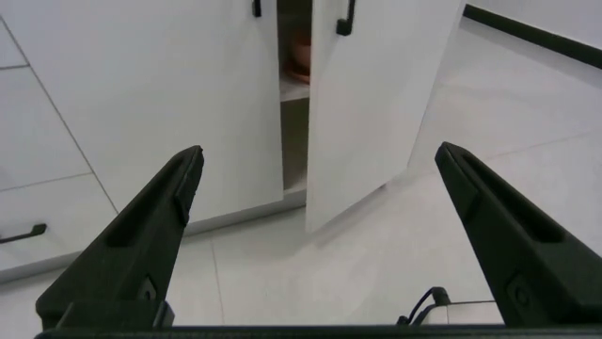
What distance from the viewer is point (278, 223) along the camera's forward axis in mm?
852

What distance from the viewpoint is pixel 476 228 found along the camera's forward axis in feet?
0.336

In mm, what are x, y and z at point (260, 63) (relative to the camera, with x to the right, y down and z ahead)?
(-70, -198, 544)

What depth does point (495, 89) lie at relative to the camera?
1400 millimetres

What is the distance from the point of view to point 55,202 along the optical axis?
60.1cm

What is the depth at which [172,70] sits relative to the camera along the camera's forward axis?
1.668 ft

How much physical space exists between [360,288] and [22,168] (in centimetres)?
71.9

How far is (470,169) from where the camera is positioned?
11.0cm

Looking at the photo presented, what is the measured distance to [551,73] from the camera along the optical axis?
1.532 meters

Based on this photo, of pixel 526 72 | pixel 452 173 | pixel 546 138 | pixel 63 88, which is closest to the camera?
pixel 452 173

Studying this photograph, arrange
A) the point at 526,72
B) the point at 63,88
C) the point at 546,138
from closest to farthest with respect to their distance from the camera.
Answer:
the point at 63,88 < the point at 546,138 < the point at 526,72

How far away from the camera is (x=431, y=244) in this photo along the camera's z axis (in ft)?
2.723

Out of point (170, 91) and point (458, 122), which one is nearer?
point (170, 91)

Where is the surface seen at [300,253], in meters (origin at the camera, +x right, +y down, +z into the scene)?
(0.002, 0.199, 0.796)

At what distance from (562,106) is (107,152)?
171.0 centimetres

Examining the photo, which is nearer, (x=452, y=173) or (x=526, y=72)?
(x=452, y=173)

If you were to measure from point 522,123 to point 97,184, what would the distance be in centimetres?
147.3

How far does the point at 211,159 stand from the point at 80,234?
0.329m

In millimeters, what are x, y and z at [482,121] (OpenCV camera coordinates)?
(734, -219, 1243)

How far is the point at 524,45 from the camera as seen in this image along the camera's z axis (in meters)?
1.715

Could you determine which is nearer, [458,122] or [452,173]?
[452,173]

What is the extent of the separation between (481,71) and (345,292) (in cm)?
134.7

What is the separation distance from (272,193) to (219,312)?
0.289 m
